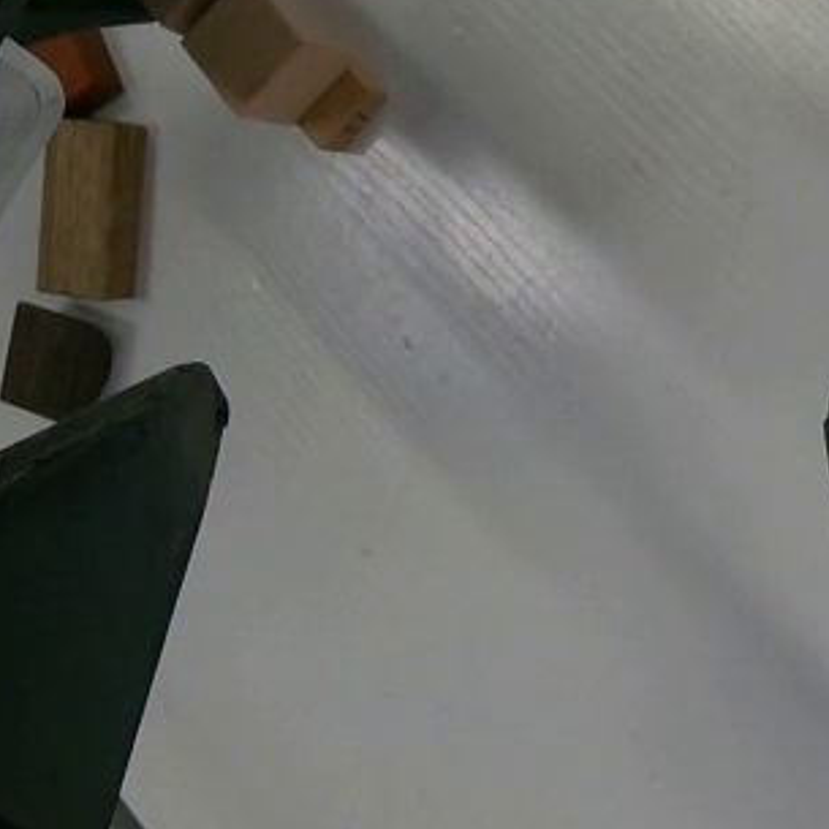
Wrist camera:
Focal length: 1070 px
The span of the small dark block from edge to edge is 3.3 centimetres.
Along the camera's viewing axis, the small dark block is 35.3 centimetres out.
